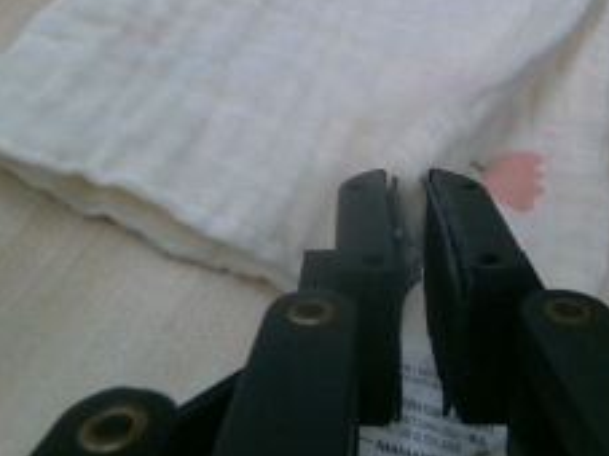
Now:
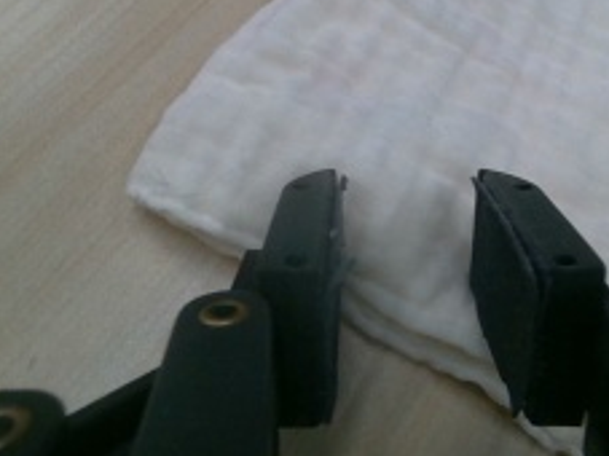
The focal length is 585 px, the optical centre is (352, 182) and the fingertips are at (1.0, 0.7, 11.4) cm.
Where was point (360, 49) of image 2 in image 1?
[166, 6]
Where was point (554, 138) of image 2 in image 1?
[343, 73]
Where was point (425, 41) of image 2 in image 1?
out of view
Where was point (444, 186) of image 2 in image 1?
[235, 115]
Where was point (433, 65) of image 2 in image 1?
[233, 17]
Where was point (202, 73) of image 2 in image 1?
[23, 34]
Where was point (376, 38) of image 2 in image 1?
out of view
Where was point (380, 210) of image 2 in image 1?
[173, 139]
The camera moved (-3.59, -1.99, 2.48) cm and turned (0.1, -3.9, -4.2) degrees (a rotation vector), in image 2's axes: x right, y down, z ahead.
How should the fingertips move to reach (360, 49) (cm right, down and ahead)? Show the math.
In image 1: (166, 6)
Lens distortion: small
Without the rotation = (166, 6) rotated by (-0.1, 3.9, 4.2) degrees = (222, -1)
Shift in x = 222 − 360 = -138 px
Pixels from centre = 222 − 352 = -130 px
Depth = (focal length × move right − pixels from centre × move ahead) / shift = (585 × (-3.59) − (-130) × 2.48) / (-138) = (-2100.15 − (-322.4)) / (-138) = -1777.75 / (-138) = 12.9 cm
Right of the camera = (x − centre x) × depth / focal length = (360 − 352) × 12.9 / 585 = 0.2 cm
Down from the camera = (y − centre y) × depth / focal length = (49 − 182) × 12.9 / 585 = -2.9 cm
From the fingertips = (right, down, depth) − fingertips = (0.2, -2.9, 12.9) − (1.0, 0.7, 11.4) = (-0.8, -3.6, 1.5) cm
Would the fingertips close on that exact spot? no
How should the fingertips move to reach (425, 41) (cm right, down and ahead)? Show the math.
In image 1: out of view, so can't triangulate
Estimated depth ≈ 14.0 cm
Right of the camera = (x − centre x) × depth / focal length = (425 − 352) × 14.0 / 585 = 1.7 cm
Down from the camera = (y − centre y) × depth / focal length = (41 − 182) × 14.0 / 585 = -3.4 cm
From the fingertips = (right, down, depth) − fingertips = (1.7, -3.4, 14.0) − (1.0, 0.7, 11.4) = (0.7, -4.1, 2.6) cm
Would the fingertips close on that exact spot? no
